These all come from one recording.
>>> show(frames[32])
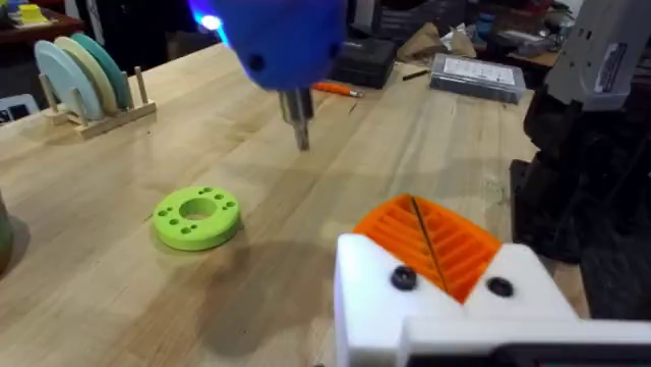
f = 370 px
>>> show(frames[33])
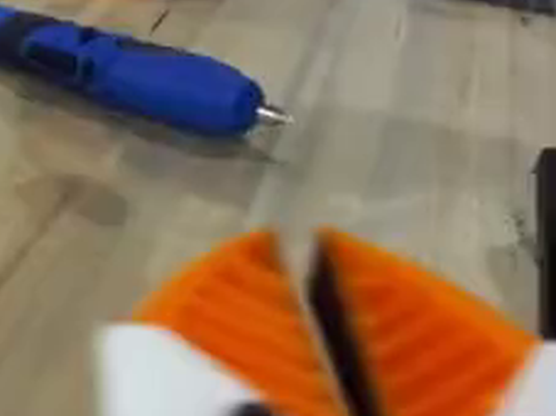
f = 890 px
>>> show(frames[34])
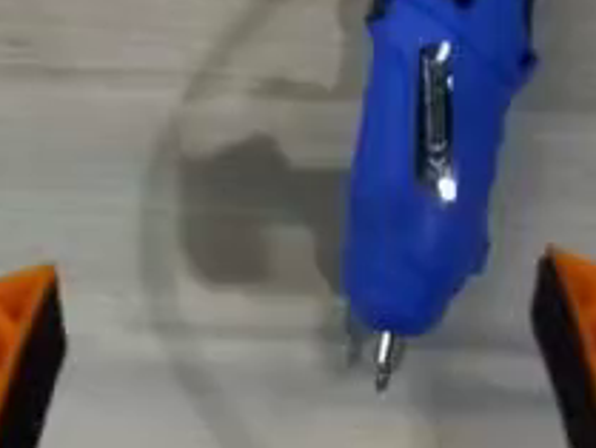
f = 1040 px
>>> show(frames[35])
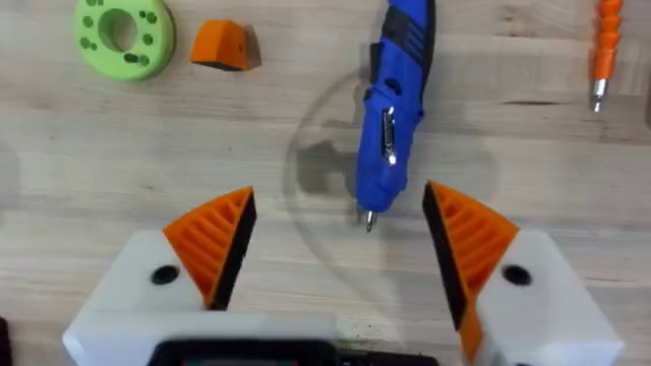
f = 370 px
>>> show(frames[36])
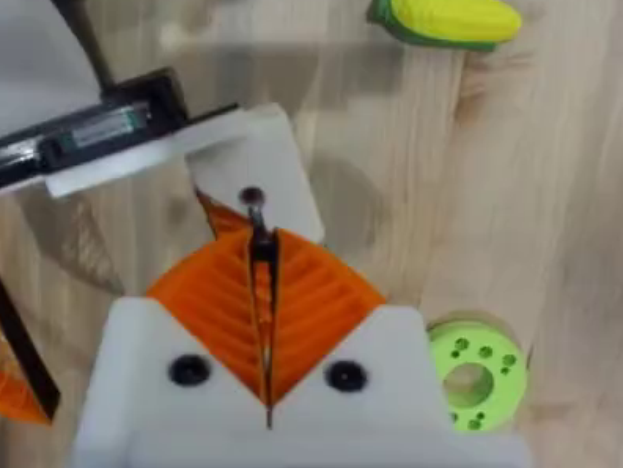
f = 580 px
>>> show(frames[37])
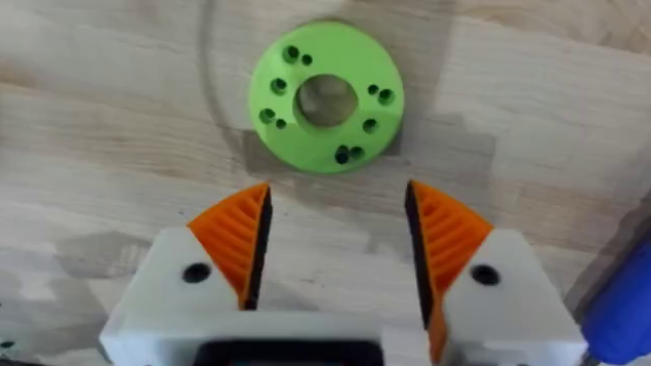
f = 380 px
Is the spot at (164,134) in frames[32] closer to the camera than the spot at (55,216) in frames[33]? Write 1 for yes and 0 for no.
0

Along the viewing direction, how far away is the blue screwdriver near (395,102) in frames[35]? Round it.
0.32 metres.

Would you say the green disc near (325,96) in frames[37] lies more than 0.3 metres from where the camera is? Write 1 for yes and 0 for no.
0

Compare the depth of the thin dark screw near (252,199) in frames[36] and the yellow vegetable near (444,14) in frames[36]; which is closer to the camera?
The thin dark screw.

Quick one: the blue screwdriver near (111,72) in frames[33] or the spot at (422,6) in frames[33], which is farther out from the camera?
The spot at (422,6) in frames[33].

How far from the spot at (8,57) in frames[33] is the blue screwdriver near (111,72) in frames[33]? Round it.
0.08 metres.

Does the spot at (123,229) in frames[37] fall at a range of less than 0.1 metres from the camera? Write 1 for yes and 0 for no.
0

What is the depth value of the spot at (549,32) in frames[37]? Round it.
0.21 metres.

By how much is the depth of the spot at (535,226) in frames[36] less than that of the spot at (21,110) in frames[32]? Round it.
0.88 metres.

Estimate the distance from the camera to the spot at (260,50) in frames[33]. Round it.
0.68 metres.

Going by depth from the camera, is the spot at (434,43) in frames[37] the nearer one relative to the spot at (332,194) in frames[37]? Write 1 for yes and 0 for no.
1

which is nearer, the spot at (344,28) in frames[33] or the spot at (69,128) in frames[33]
The spot at (69,128) in frames[33].

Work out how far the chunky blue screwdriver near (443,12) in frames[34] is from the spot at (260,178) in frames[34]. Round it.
0.09 metres.

